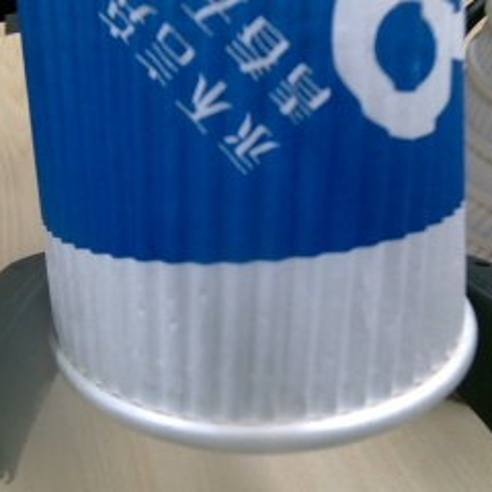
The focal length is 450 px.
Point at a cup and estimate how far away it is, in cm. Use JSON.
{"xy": [251, 206], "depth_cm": 5.1}
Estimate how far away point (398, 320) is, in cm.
5.7
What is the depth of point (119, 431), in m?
0.187
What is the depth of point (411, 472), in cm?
17.1
